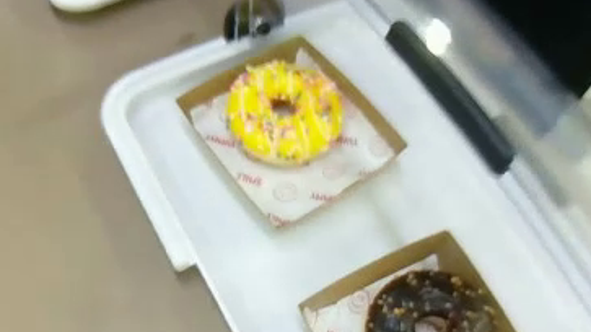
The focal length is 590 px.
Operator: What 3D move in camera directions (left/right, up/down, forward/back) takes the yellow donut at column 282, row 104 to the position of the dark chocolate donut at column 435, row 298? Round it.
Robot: right by 10cm, down by 15cm and back by 8cm
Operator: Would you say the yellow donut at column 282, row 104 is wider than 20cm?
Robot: no
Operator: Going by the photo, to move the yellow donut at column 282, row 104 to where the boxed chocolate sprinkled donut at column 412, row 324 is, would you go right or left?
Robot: right
